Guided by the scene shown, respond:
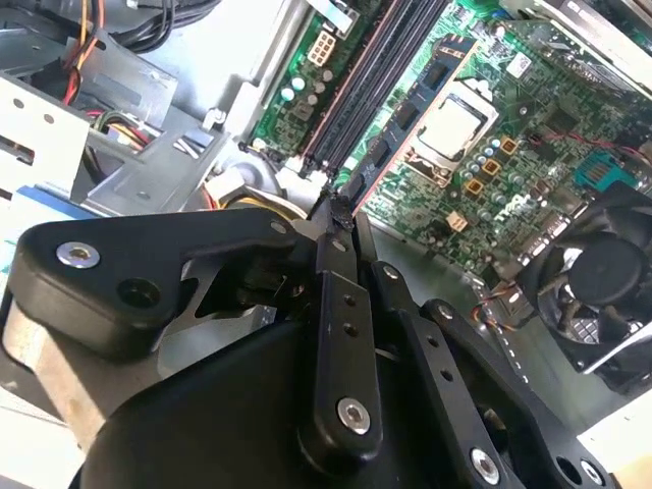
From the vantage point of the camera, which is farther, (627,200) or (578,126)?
(578,126)

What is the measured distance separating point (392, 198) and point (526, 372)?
0.16m

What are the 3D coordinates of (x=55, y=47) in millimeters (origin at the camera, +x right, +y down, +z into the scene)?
(-157, -114, 232)

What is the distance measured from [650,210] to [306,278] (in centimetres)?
22.9

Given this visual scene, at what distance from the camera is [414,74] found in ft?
0.89

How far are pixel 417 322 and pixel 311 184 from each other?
234 millimetres

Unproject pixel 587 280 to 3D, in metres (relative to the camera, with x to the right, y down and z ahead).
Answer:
(0.160, 0.022, 0.243)

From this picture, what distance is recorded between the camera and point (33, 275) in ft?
0.21

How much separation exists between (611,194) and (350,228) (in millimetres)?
211

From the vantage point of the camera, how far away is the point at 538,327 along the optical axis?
11.31 inches

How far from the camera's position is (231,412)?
0.06m

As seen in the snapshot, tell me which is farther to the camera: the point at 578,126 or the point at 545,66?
the point at 578,126

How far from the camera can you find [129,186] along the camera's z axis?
18.6cm

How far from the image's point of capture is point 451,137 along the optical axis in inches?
11.31

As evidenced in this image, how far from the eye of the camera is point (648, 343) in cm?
20.8

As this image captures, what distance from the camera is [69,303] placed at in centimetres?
6.4

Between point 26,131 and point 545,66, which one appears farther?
point 545,66

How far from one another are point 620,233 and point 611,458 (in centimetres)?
13.0

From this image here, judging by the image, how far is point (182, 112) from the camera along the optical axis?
0.948 ft

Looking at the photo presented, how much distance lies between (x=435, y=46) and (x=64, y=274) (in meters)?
0.26

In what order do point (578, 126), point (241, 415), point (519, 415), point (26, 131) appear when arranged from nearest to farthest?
point (241, 415)
point (519, 415)
point (26, 131)
point (578, 126)

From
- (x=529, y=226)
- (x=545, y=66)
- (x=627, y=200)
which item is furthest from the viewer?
(x=529, y=226)

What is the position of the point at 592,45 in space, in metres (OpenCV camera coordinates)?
(0.132, -0.098, 0.197)
